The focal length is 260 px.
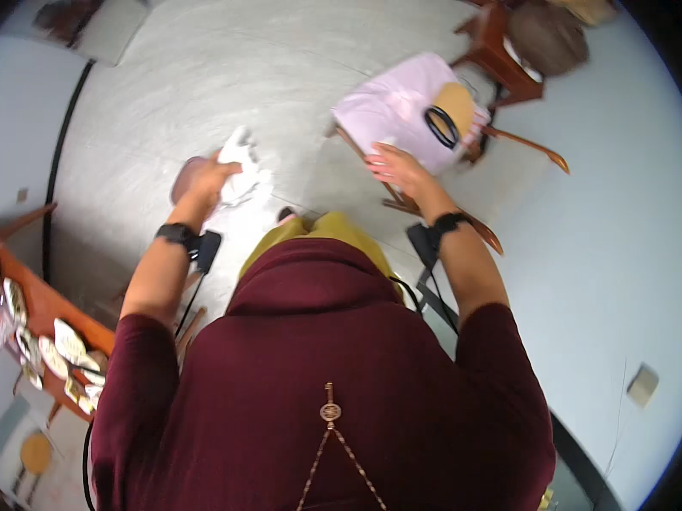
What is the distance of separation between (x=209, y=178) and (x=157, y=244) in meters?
0.154

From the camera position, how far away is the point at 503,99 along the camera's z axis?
107.7 centimetres

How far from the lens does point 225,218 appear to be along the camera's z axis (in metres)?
1.220

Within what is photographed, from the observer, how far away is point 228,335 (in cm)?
24.5

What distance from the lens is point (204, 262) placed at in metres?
0.369

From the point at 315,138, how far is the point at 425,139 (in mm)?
579

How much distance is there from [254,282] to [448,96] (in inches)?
31.81

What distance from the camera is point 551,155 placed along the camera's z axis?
2.004 ft

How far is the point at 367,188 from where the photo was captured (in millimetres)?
1311

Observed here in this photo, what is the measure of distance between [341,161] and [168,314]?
43.86 inches

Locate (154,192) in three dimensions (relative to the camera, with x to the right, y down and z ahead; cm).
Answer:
(-101.5, -36.3, 113.6)

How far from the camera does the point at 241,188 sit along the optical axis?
0.466 metres

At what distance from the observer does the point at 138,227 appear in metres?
1.188

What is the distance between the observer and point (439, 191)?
420 millimetres

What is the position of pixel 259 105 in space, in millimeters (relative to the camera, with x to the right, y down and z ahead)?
(-388, -753, 1099)

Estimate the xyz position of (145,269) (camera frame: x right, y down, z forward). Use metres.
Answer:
(-0.267, 0.017, 0.286)
